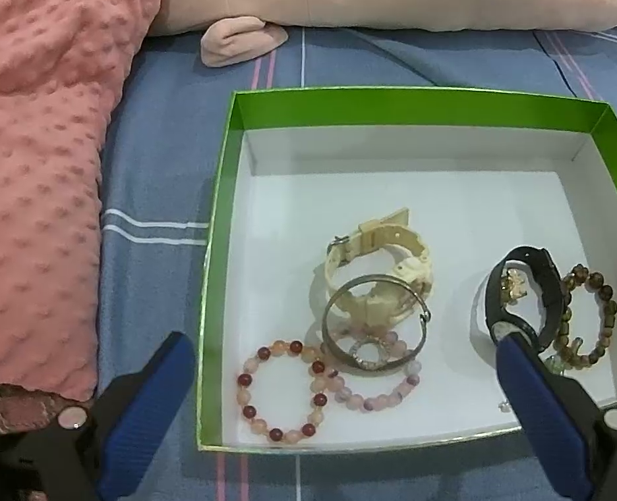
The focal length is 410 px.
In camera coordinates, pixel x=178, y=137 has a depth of 32 cm.
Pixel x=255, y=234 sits 28 cm from the camera.
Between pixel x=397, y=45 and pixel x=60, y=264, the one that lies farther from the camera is pixel x=397, y=45.
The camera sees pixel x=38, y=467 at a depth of 6 cm.
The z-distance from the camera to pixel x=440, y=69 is 34 cm.
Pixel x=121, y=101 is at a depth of 34 cm.
